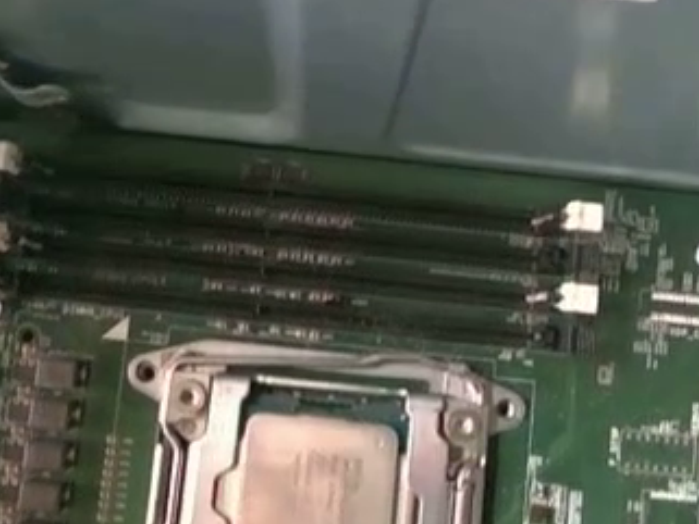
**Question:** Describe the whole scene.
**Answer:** A green circuit board fills most of the view, with a processor in a metal frame near the bottom and a row of long dark slots above it. Small electronic parts and white printed markings are spread around the board. A smooth grey surface runs along the top, and the picture is a little blurry.

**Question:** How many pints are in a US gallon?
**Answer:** 8 pints

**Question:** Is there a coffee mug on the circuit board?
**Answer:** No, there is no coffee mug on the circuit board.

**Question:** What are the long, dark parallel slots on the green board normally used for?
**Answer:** Holding memory modules

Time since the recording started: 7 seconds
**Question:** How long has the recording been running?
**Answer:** 7 seconds

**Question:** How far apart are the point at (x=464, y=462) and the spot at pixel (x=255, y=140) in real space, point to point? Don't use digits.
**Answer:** four inches

